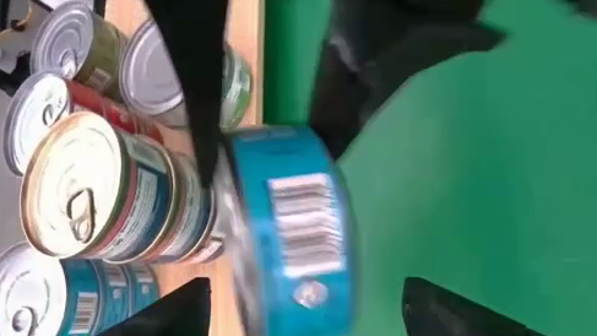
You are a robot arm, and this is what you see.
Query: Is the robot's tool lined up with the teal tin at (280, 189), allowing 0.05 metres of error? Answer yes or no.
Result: yes
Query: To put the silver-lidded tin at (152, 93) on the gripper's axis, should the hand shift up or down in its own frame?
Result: Up.
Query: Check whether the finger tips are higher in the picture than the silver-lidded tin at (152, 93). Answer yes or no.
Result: No.
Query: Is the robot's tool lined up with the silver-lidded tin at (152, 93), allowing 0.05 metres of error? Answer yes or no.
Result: no
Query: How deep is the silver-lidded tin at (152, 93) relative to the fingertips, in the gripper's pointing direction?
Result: 0.213 metres forward.
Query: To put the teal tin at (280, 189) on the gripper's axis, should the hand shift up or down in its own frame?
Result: Up.
